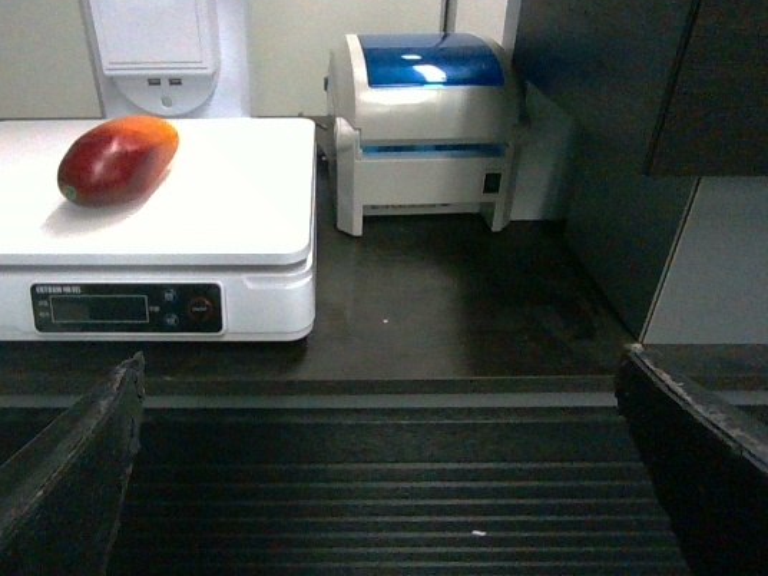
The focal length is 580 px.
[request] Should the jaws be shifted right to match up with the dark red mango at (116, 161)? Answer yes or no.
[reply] No
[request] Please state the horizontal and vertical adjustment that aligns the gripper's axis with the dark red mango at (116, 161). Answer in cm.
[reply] 15.9 left; 8.4 down
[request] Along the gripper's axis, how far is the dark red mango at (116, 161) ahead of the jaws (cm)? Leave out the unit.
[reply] 30.4
